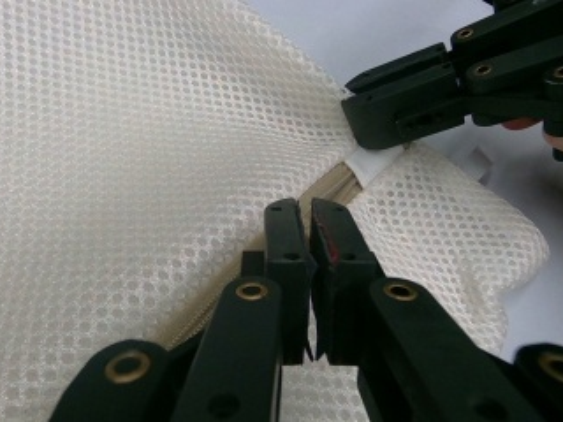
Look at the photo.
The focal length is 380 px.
Q1. Please determine how far apart the surface at (139, 291) and the zipper at (333, 187) are.
[A] 6.6 inches [B] 0.7 inches [C] 1.4 inches [D] 3.1 inches
A1. [D]

Q2. How much extra depth does the surface at (530, 320) have over the surface at (558, 58)?
[A] 6.7 inches [B] 3.7 inches [C] 2.0 inches [D] 1.1 inches
A2. [C]

Q3. The surface at (558, 58) to the surface at (497, 134), how far?
[A] 1.8 inches [B] 3.9 inches
A3. [B]

Q4. What's the z-distance of the surface at (497, 134) from the camera?
[A] 1.9 inches [B] 3.8 inches [C] 7.9 inches
A4. [C]

Q5. Distance of the zipper at (333, 187) from camera < 3 inches?
[A] Yes [B] No
A5. [B]

Q6. Can you measure the surface at (373, 152) to the surface at (372, 231)?
[A] 2.1 inches [B] 1.4 inches
A6. [B]

Q7. Which one is closer up, the surface at (185, 347) or the surface at (139, 291)?
[A] the surface at (139, 291) [B] the surface at (185, 347)
A7. [B]

Q8. The surface at (185, 347) to the surface at (530, 320), how far?
[A] 11.2 inches [B] 6.0 inches
A8. [B]

